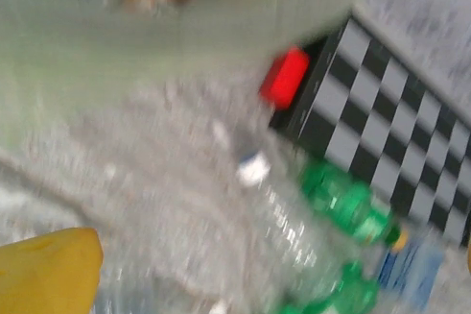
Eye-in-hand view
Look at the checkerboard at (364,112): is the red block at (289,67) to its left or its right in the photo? left
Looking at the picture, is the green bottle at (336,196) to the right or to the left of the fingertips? right
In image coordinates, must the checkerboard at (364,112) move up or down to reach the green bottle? down
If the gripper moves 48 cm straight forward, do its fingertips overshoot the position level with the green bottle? yes
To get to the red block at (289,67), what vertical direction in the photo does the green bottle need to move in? up
